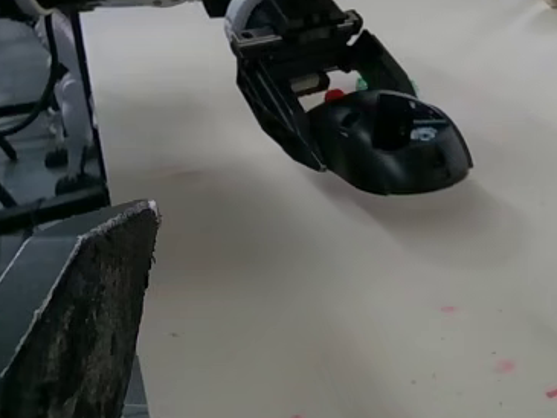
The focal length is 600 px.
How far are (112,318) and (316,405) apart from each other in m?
0.15

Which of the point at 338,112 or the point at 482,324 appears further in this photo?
the point at 338,112

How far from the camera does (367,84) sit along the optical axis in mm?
359

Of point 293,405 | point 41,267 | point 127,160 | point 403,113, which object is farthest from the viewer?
point 127,160

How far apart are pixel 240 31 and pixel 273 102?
0.05 meters

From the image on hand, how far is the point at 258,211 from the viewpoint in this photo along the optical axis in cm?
32.7

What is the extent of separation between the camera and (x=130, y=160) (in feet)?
1.27

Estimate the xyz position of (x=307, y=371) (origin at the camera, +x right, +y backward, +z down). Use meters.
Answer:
(0.011, -0.226, 0.060)

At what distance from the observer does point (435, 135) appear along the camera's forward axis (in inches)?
11.16

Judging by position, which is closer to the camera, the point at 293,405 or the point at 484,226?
the point at 293,405

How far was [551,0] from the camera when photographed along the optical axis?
0.78 m

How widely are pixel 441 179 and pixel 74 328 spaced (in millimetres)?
232

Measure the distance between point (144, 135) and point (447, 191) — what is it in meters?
0.21

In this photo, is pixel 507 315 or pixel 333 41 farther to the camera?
pixel 333 41

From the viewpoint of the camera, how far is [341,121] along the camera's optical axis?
0.30 m

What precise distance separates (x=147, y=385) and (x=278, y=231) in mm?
111

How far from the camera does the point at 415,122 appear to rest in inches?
11.52

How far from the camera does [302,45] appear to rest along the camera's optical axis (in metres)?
0.33

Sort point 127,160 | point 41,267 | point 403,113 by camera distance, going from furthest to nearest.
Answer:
1. point 127,160
2. point 403,113
3. point 41,267

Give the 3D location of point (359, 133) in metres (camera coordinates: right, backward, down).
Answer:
(0.040, -0.292, -0.037)

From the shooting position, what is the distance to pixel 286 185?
1.150 feet

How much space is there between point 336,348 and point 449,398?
4.6 cm

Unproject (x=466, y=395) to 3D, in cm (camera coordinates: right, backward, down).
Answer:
(6.7, -21.3, 6.6)
